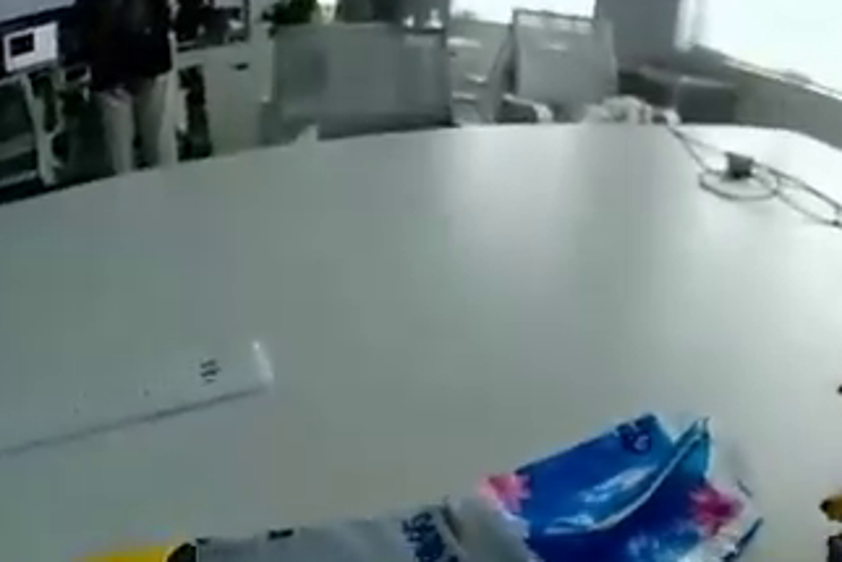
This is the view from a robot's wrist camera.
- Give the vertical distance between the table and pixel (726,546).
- 0.000 metres.
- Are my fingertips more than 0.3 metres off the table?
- No.
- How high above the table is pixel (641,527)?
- 0.015 metres.
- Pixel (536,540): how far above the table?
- 0.036 metres.
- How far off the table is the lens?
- 0.230 metres.
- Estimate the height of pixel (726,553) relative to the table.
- 0.000 metres.
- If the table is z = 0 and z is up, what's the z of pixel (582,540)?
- 0.028 metres.
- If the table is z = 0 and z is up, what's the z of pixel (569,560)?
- 0.023 metres.
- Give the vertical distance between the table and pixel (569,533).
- 0.033 metres.
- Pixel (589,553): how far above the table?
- 0.021 metres.
